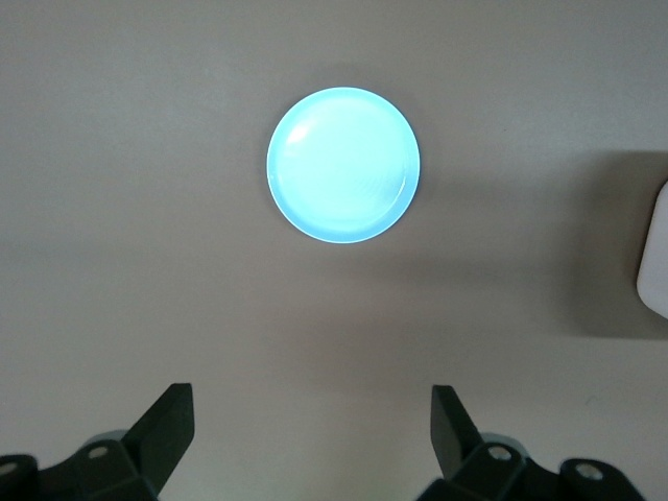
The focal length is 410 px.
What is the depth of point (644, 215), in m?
0.528
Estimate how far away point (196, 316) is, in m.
0.555
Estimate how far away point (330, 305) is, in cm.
55.3
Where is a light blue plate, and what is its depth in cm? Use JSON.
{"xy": [344, 153], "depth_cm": 49.7}
